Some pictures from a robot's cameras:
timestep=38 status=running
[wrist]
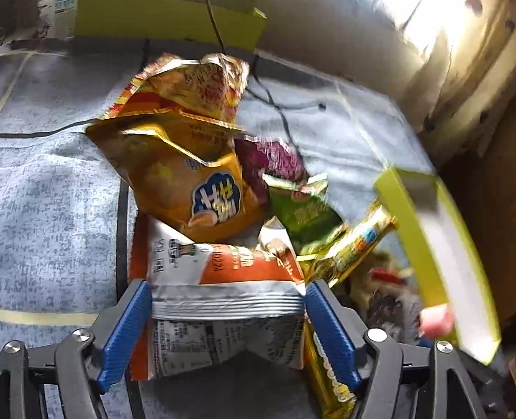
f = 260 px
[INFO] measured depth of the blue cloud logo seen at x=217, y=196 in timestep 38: 146 mm
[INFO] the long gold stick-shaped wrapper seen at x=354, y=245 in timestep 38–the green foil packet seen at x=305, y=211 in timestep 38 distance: 42 mm
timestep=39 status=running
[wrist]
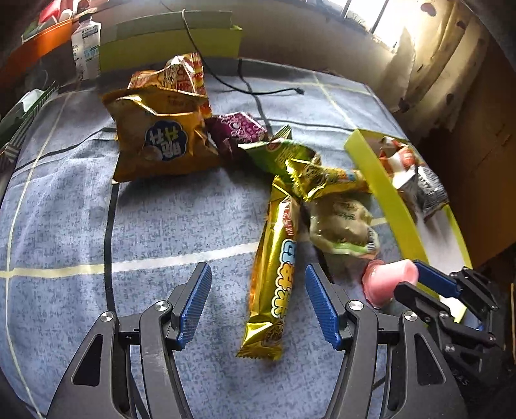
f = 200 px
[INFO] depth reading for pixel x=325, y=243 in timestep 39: 145 mm
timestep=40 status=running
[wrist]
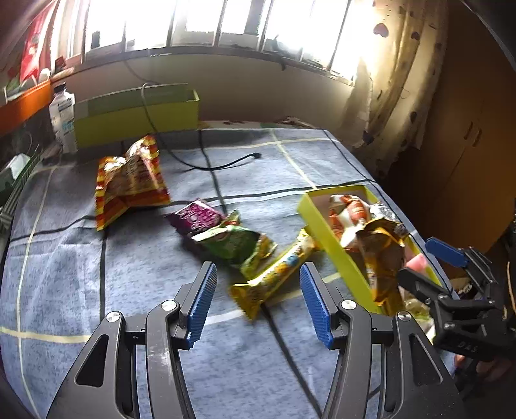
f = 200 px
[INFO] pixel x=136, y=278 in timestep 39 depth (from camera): 114 mm
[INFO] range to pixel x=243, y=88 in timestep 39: 259 mm
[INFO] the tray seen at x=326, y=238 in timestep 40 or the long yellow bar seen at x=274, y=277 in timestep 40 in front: the long yellow bar
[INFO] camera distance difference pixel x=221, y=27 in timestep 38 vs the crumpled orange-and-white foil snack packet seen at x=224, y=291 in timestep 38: 187 mm
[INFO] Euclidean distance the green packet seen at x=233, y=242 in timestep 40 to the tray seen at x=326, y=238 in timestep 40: 119 mm
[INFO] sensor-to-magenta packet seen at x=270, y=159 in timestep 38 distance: 199 mm
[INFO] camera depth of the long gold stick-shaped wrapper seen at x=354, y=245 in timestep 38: 170 mm
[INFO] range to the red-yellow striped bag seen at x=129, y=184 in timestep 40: 206 mm
